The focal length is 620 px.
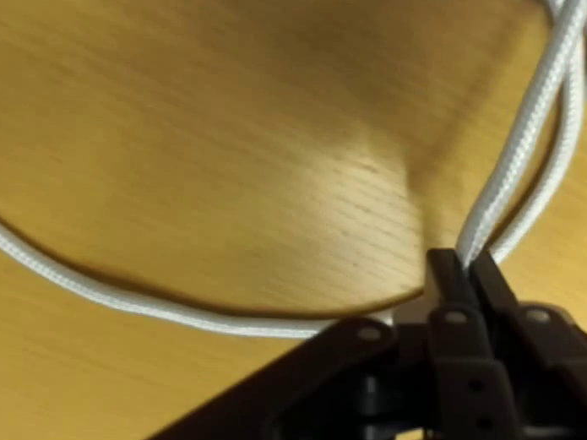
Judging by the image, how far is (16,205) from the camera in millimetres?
209

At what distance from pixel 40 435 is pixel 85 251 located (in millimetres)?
92

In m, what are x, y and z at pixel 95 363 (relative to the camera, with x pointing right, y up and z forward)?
(-0.073, -0.053, 0.239)

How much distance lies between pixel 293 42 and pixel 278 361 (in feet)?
0.329

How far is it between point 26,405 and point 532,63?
22.1 cm

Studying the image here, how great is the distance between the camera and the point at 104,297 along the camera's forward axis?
219 millimetres

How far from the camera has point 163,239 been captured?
212 millimetres

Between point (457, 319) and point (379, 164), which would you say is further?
point (379, 164)

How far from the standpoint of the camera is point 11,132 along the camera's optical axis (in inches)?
7.74

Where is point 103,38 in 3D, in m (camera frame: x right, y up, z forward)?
(-0.054, 0.052, 0.181)

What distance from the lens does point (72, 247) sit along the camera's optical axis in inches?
8.48

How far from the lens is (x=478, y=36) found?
173 mm

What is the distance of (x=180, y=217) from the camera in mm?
207

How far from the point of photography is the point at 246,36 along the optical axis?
17.8 centimetres

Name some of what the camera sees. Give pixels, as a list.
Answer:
- rope (523, 131)

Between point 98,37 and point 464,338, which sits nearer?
point 464,338

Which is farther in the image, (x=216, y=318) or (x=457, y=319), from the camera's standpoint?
(x=216, y=318)

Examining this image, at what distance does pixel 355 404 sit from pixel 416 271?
0.326 feet
